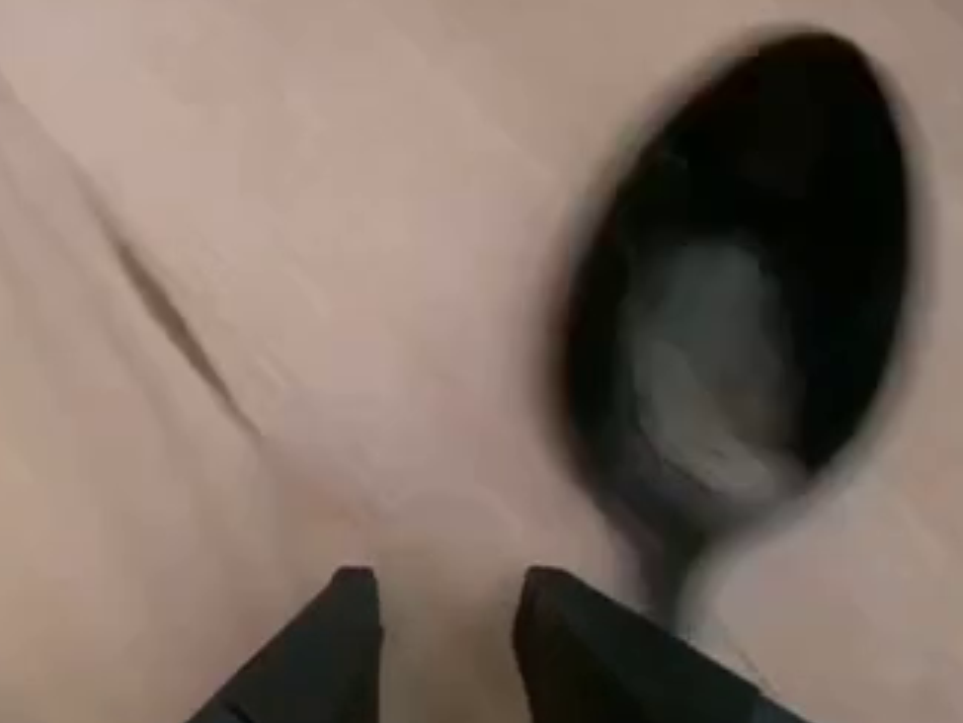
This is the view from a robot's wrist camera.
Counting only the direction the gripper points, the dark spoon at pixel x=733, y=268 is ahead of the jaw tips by 0.6 inches.
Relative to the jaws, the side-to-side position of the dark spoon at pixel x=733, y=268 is 1.2 inches right.
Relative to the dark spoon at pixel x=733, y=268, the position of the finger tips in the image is lower.
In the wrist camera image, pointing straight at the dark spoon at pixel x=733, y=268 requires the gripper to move up.
